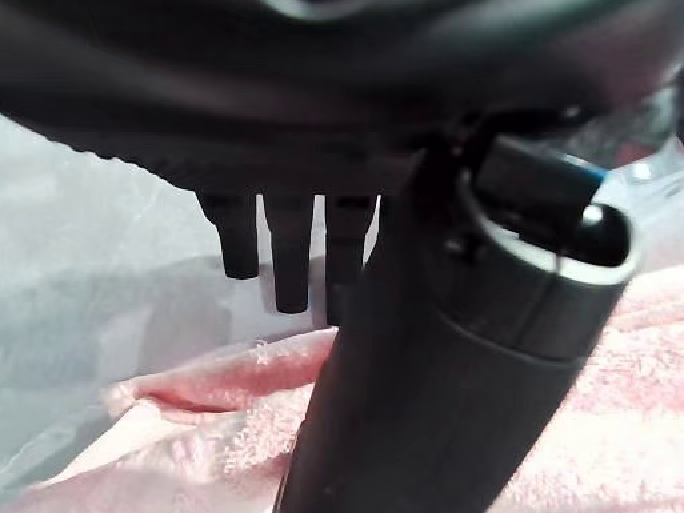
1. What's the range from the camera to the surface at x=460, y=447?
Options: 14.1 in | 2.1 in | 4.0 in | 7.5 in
2.1 in
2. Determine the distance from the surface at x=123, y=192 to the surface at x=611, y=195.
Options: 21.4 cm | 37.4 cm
21.4 cm
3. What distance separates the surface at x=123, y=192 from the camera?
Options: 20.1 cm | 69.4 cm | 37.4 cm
20.1 cm
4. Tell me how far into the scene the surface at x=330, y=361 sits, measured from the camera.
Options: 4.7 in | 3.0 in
3.0 in
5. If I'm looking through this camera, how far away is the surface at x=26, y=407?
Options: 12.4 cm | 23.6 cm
23.6 cm
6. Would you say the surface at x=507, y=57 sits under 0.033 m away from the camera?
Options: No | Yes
No
